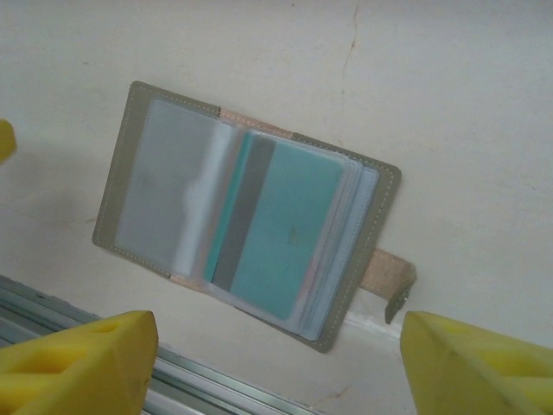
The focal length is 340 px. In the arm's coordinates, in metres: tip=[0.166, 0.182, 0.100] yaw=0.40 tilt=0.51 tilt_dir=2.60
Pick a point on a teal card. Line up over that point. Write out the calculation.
Teal card: at (289, 233)
Going straight down, the gripper lands at: (328, 266)
Gap right in the image ≈ -0.020 m
Gap up in the image ≈ 0.015 m
Image right, in the arm's axes = (cos(yaw), sin(yaw)) = (cos(0.40), sin(0.40)) = (0.921, 0.389)
Image up, in the arm's axes = (-sin(yaw), cos(yaw)) = (-0.389, 0.921)
Move = gap right × image right + gap up × image up = -0.020 × (0.921, 0.389) + 0.015 × (-0.389, 0.921) = (-0.024, 0.006) m
New position = tip + move = (0.166, 0.182) + (-0.024, 0.006) = (0.142, 0.188) m
Distance to move = √((-0.024)² + 0.006²) = 0.025 m
Lined up before moving (within 0.02 m)? 0.025 ≥ 0.02, so no
